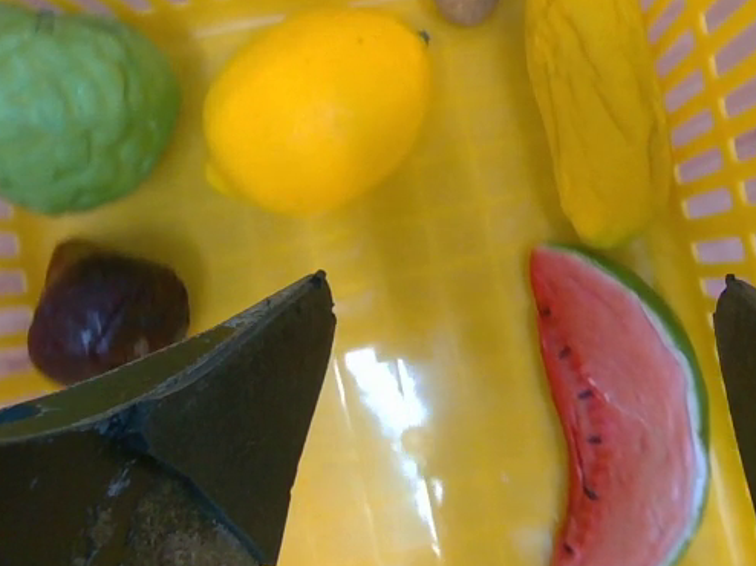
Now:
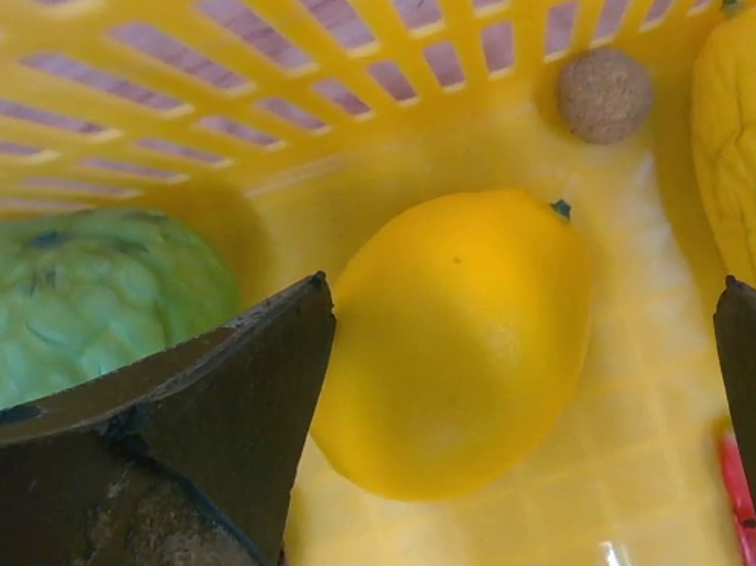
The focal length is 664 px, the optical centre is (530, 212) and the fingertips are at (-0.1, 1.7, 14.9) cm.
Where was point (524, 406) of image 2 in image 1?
[369, 144]
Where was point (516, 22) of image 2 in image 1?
out of view
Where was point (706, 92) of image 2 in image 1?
out of view
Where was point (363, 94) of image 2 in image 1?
out of view
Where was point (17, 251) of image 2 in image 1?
[26, 11]
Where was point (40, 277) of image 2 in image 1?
[42, 25]
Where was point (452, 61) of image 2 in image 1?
out of view
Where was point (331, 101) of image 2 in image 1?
out of view
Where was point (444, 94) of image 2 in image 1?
out of view
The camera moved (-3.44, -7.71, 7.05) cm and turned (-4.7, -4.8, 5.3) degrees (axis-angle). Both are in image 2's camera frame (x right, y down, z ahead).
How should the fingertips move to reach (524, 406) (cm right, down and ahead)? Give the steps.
Same point in image 1: (369, 144)
Lens distortion: small
Without the rotation = (369, 144) rotated by (4.7, 4.8, -5.3) degrees = (417, 103)
Disparity in y = 103 − 406 = -303 px
Pixels from centre = 103 − 212 = -109 px
Depth = (focal length × move down − pixels from centre × move ahead) / disparity = (664 × (-7.71) − (-109) × 7.05) / (-303) = (-5119.44 − (-768.45)) / (-303) = -4350.99 / (-303) = 14.4 cm
Right of the camera = (x − centre x) × depth / focal length = (524 − 530) × 14.4 / 664 = -0.1 cm
Down from the camera = (y − centre y) × depth / focal length = (406 − 212) × 14.4 / 664 = 4.2 cm
Offset = (right, down, depth) − fingertips = (-0.1, 4.2, 14.4) − (-0.1, 1.7, 14.9) = (0.0, 2.5, -0.5) cm
Between the fingers? maybe
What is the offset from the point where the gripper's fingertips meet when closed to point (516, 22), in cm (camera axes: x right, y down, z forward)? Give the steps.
Same point in image 1: out of view, so can't triangulate
Depth by eye ≈ 14.9 cm
Right of the camera = (x − centre x) × depth / focal length = (516 − 530) × 14.9 / 664 = -0.3 cm
Down from the camera = (y − centre y) × depth / focal length = (22 − 212) × 14.9 / 664 = -4.3 cm
Offset = (right, down, depth) − fingertips = (-0.3, -4.3, 14.9) − (-0.1, 1.7, 14.9) = (-0.2, -6.0, 0.0) cm
Between the fingers? no
